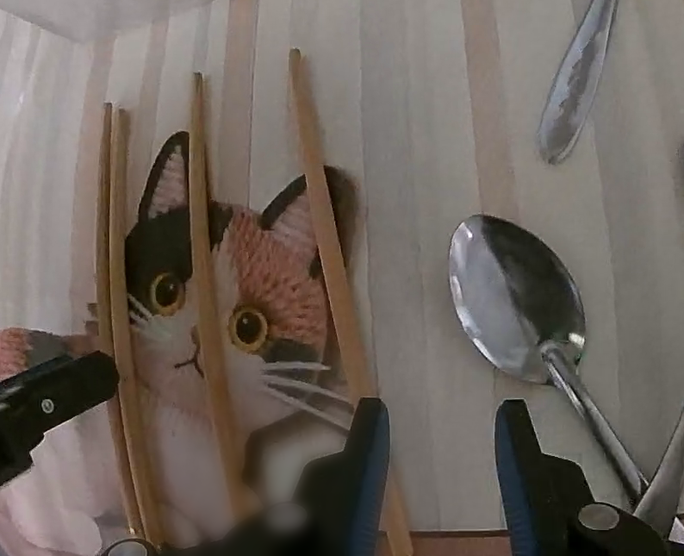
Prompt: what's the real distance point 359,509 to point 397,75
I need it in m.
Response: 0.150 metres

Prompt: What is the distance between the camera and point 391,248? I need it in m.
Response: 0.178 metres

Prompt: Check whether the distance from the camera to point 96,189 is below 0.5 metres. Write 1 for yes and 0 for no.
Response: 1

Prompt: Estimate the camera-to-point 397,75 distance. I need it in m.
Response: 0.182 metres

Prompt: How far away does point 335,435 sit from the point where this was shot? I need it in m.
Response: 0.181 metres

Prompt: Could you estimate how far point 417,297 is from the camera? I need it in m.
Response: 0.174 metres

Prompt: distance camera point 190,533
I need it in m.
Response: 0.198 metres

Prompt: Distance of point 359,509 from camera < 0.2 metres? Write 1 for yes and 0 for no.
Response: 1

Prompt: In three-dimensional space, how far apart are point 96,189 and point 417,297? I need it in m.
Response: 0.155 metres

